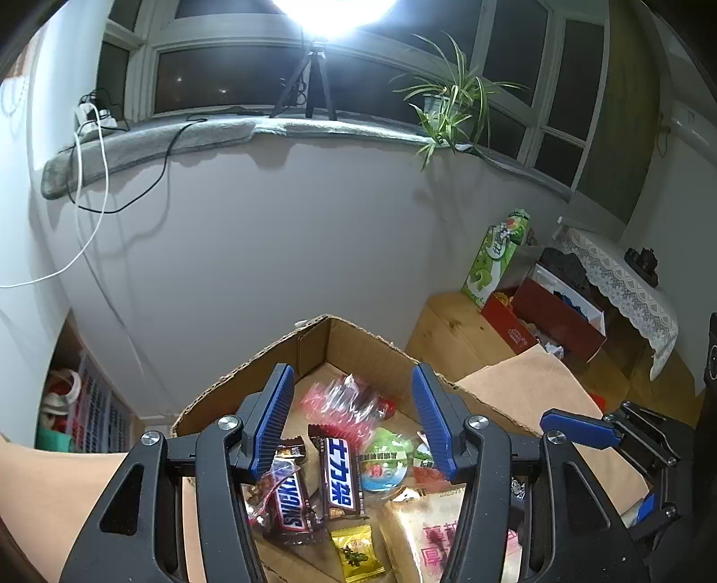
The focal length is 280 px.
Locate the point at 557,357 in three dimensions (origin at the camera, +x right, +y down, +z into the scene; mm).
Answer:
(539, 155, 571)

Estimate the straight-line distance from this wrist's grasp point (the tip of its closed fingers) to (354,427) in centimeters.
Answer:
6.6

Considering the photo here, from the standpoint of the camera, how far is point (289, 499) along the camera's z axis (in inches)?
5.43

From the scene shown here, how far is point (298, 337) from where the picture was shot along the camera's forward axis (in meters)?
0.211

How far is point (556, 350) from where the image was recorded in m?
0.569

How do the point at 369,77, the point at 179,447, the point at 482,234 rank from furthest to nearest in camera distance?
1. the point at 369,77
2. the point at 482,234
3. the point at 179,447

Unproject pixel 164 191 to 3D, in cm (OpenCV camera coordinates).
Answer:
(-31.6, -17.9, 35.4)

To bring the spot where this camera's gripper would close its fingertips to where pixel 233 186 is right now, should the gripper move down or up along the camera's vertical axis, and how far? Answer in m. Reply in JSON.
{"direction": "up", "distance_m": 0.224}

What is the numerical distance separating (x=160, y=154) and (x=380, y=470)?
499mm

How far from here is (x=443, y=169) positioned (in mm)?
542

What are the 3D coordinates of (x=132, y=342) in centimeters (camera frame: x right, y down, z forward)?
(-52.0, 10.3, 48.8)

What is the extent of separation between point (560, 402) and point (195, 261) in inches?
24.75

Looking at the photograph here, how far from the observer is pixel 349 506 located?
0.144 meters

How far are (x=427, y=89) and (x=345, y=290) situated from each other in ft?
1.702

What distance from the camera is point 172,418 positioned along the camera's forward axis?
2.290 feet

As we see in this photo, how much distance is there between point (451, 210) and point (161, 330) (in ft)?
2.446

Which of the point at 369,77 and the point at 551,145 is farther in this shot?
the point at 551,145

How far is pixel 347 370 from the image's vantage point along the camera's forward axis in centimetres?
24.9

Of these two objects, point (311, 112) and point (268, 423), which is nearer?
point (268, 423)

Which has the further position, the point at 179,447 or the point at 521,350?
the point at 521,350

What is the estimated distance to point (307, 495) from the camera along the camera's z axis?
5.76 inches

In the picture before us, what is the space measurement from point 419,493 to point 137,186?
540mm

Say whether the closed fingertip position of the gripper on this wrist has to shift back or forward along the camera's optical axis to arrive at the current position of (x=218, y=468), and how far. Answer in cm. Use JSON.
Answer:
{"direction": "back", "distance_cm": 7.7}

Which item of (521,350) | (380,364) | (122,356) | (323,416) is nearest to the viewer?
(323,416)

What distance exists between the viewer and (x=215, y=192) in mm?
399

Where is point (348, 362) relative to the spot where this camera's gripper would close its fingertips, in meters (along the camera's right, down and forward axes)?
(-0.004, 0.023, 0.113)

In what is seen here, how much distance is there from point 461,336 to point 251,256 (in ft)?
1.840
